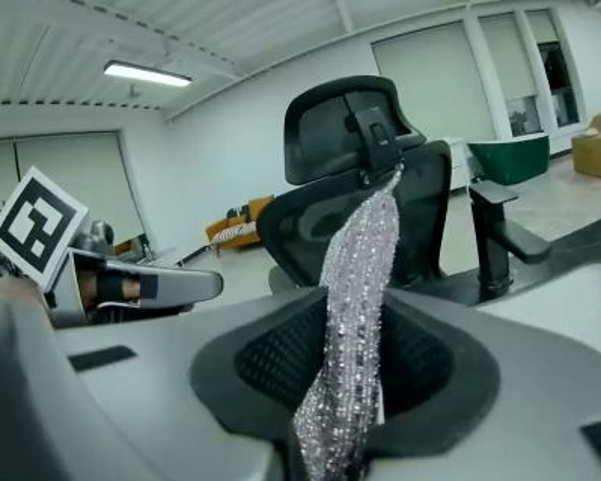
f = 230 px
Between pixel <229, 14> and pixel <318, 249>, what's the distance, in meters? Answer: 2.865 m
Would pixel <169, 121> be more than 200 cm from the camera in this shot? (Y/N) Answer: Y
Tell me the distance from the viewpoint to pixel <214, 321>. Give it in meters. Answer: 0.082 m
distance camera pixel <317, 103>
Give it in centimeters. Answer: 40.2 cm
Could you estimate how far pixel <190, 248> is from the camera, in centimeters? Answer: 454.5 cm
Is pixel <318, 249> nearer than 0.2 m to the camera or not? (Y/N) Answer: N
